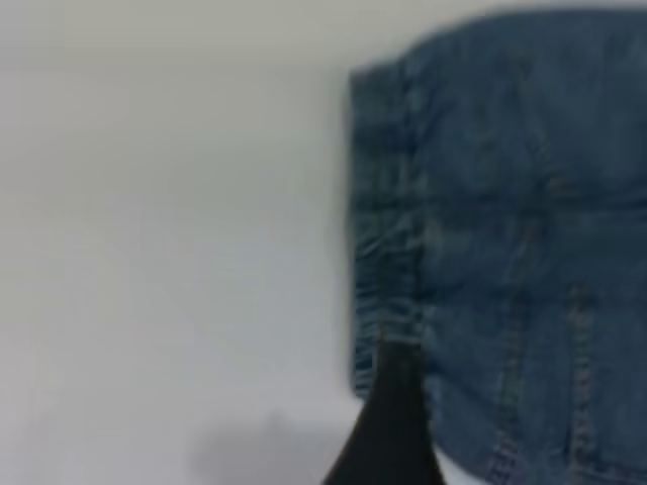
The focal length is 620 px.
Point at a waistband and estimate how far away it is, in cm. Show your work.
Location: (382, 202)
Endpoints: (354, 228), (422, 228)
Size in the image = 422 - 354 = 68 px
Actual size ~ 4.5 cm
Distance from the camera = focal length * actual size / size in the image = 620 * 4.5 / 68 = 41.0 cm
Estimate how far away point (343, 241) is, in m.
0.422
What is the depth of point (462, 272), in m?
0.405
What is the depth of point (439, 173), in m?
0.429
